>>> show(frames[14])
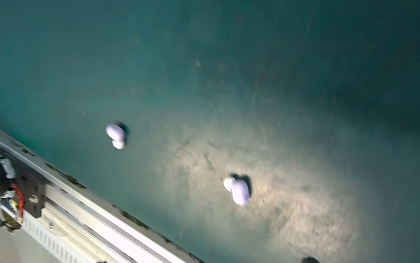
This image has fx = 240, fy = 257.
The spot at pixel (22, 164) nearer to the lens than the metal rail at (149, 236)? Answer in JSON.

{"result": false}

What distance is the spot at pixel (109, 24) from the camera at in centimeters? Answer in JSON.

{"result_cm": 27.8}

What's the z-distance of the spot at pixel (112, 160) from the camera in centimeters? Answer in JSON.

{"result_cm": 30.0}

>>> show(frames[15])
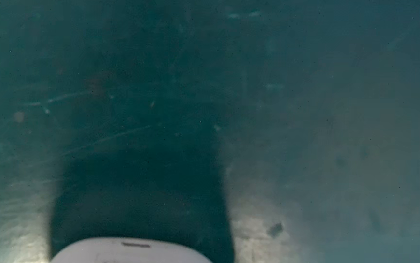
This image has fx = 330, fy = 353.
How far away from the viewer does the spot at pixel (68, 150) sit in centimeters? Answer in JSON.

{"result_cm": 8.6}

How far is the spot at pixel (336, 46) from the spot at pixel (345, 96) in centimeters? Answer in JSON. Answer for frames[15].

{"result_cm": 1.2}

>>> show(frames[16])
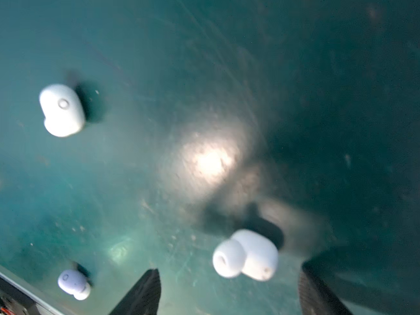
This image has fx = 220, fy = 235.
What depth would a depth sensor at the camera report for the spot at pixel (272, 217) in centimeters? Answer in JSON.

{"result_cm": 8.8}

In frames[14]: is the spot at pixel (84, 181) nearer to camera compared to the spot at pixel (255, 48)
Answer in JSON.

{"result": false}

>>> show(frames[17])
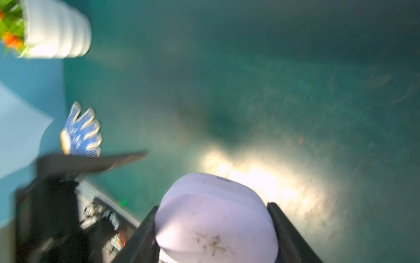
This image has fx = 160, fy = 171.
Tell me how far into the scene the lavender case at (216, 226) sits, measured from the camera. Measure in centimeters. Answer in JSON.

{"result_cm": 7.4}

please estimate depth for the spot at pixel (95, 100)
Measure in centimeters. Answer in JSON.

{"result_cm": 43.1}

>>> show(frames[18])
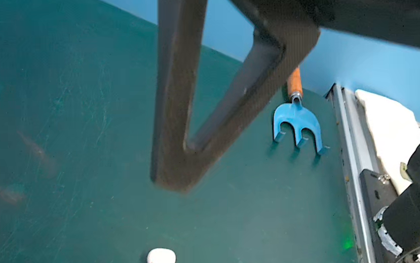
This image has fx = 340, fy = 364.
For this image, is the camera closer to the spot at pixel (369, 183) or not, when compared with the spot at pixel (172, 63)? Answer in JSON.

{"result": false}

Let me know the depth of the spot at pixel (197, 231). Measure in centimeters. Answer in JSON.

{"result_cm": 30.8}

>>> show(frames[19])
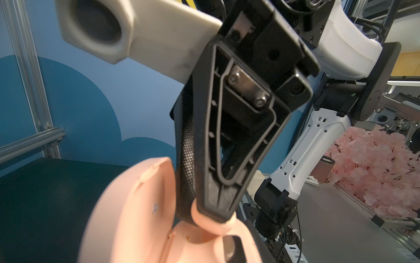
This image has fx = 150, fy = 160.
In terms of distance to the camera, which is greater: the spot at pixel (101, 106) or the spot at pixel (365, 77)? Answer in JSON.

{"result": "spot at pixel (101, 106)"}

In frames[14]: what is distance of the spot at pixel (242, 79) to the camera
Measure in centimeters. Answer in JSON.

{"result_cm": 22.1}

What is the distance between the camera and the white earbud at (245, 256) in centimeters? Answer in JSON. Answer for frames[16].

{"result_cm": 8.6}

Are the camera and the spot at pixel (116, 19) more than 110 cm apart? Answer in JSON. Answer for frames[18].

{"result": false}

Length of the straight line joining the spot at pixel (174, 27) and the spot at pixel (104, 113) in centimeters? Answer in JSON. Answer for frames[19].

{"result_cm": 58.4}

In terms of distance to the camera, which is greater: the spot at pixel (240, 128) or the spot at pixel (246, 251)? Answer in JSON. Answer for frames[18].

{"result": "spot at pixel (246, 251)"}

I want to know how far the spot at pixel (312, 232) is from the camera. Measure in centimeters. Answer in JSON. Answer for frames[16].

{"result_cm": 8.2}

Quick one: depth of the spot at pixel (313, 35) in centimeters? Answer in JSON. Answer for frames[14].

{"result_cm": 19.5}

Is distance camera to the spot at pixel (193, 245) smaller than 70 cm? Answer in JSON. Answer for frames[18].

{"result": true}

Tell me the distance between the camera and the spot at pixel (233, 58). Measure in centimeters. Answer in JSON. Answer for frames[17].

{"result_cm": 23.4}

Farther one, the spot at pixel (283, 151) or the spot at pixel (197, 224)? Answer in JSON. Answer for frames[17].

{"result": "spot at pixel (283, 151)"}

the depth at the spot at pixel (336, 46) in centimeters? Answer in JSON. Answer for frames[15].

{"result_cm": 9.1}

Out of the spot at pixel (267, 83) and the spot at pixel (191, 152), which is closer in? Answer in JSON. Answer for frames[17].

{"result": "spot at pixel (267, 83)"}

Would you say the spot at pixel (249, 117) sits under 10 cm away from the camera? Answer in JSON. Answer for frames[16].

{"result": true}

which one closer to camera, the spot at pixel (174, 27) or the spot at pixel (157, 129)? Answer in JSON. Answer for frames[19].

{"result": "spot at pixel (174, 27)"}

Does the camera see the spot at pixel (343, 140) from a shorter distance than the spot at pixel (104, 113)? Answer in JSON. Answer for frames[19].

{"result": false}

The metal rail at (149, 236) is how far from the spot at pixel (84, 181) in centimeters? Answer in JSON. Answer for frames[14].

{"result_cm": 12.3}

